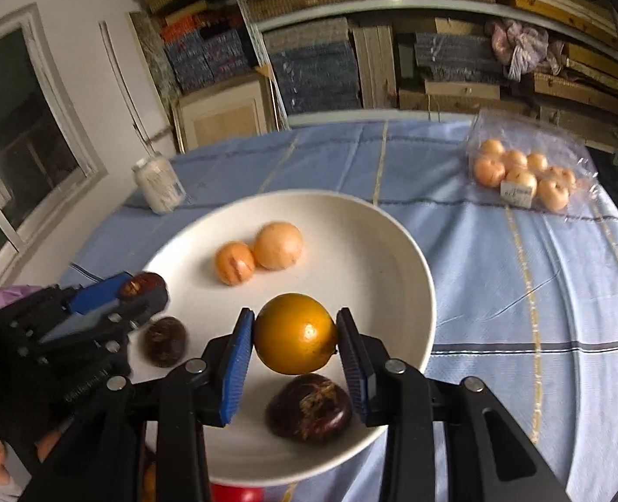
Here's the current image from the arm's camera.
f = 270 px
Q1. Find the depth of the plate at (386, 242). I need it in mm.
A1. 204 millimeters

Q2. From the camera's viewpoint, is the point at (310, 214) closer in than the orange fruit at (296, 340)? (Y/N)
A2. N

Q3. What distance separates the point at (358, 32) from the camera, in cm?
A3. 83.2 centimeters

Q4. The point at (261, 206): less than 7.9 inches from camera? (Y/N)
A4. N

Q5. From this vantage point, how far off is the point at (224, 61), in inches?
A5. 43.2 inches

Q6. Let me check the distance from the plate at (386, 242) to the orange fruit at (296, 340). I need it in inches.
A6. 5.1 inches

